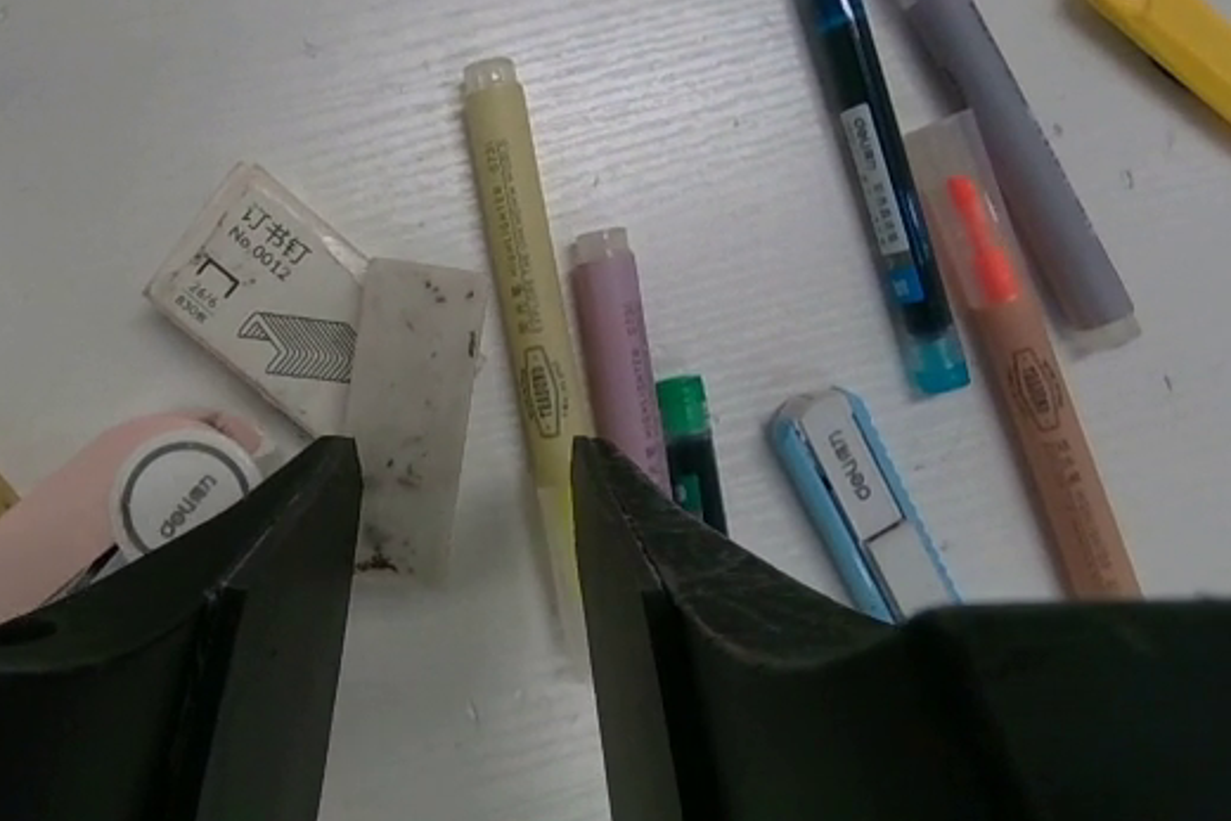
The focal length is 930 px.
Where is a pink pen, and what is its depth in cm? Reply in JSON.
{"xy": [616, 346], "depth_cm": 17.4}
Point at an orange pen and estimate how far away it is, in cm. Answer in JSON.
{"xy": [974, 235], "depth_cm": 18.2}
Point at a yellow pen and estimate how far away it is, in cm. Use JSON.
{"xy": [1184, 34], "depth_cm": 18.4}
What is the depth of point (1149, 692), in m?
0.032
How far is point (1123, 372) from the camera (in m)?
0.192
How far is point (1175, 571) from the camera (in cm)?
19.3
